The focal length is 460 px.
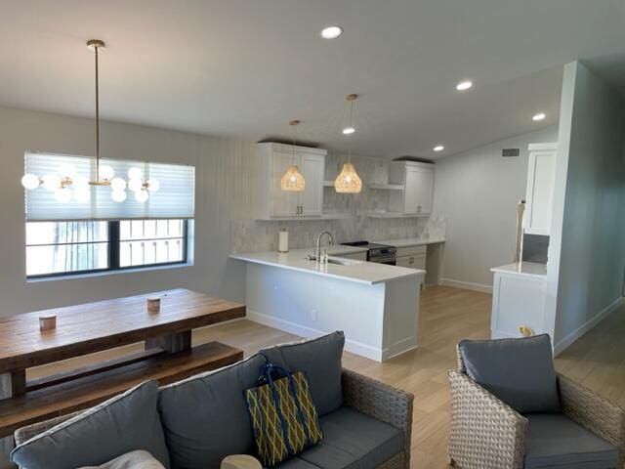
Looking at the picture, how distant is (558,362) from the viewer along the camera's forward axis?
4719 millimetres

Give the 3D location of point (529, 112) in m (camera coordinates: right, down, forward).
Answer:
(2.99, -1.67, 6.27)

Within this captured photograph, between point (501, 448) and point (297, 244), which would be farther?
point (297, 244)

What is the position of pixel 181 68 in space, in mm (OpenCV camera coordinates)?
(-993, -1251, 3443)

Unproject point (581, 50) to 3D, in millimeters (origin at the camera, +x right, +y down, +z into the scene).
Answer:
(2498, -1709, 4230)

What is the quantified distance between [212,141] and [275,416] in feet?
13.0

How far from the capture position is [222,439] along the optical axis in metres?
2.02

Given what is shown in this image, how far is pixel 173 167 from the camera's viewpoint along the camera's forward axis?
511 cm

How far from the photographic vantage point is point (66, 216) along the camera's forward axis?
168 inches

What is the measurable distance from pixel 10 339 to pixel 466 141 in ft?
22.1

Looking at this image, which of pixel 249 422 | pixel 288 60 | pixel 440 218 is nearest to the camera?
pixel 249 422

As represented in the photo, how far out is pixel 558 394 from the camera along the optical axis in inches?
107

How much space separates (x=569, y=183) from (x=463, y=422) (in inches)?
123

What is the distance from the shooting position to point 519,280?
197 inches

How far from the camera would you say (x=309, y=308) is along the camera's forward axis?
17.2 feet

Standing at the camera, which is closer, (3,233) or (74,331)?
(74,331)

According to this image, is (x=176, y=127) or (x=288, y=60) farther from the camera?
(x=176, y=127)

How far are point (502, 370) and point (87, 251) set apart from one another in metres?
3.95

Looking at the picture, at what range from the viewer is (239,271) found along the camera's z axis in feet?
19.5

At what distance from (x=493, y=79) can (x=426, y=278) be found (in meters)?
4.66

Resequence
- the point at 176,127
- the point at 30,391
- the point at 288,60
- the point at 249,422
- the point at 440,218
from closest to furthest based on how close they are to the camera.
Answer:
the point at 249,422
the point at 30,391
the point at 288,60
the point at 176,127
the point at 440,218

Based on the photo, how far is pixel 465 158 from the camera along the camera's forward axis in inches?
323

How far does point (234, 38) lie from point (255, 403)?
2320 millimetres
